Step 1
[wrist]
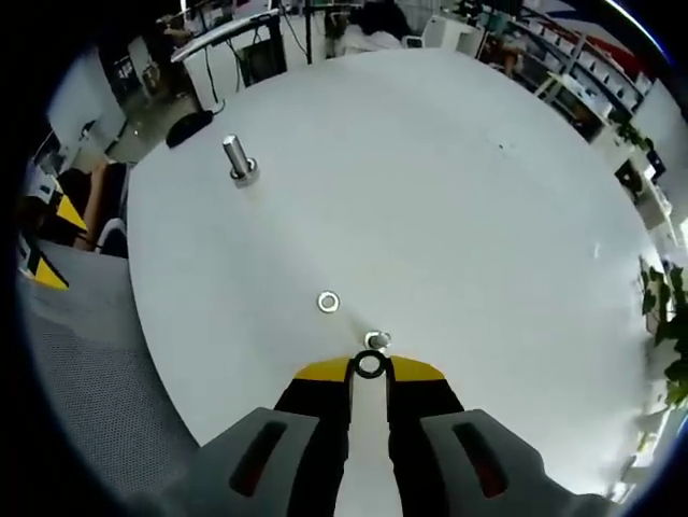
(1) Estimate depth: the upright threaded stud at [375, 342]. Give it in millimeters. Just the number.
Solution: 181
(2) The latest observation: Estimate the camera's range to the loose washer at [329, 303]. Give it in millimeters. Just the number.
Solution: 196
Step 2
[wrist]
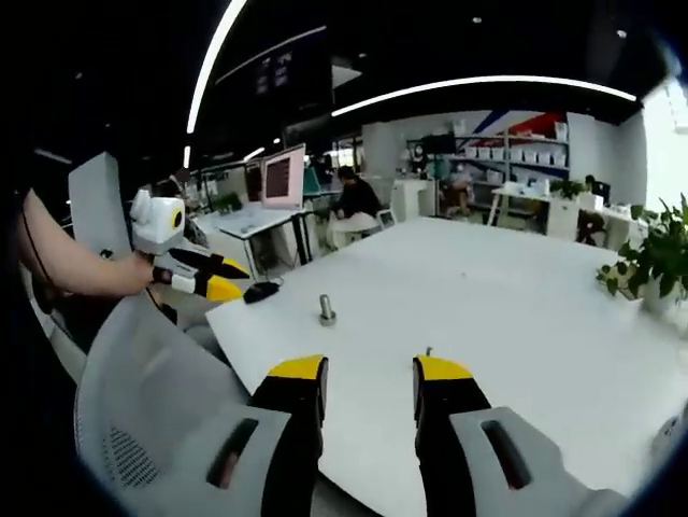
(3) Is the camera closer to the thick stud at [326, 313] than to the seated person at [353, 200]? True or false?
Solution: True.
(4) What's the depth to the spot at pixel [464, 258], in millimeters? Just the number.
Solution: 717
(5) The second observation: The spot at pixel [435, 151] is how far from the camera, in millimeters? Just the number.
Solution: 3780
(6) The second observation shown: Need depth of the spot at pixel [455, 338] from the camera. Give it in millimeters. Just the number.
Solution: 383
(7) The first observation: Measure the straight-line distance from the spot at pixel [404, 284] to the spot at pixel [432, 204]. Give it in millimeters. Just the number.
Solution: 100
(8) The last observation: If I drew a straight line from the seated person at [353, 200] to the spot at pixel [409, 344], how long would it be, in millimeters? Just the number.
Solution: 2161
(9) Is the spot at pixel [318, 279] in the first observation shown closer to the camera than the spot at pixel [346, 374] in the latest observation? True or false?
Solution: True.
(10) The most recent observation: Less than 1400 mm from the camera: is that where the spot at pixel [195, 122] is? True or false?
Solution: False.
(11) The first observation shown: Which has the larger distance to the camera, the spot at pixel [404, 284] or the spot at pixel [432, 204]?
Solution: spot at pixel [432, 204]
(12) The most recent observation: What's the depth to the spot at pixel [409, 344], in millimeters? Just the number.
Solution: 391
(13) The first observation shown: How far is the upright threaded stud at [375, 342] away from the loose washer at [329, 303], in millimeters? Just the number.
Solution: 53
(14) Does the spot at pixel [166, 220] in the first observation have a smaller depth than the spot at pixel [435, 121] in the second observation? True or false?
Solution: True.
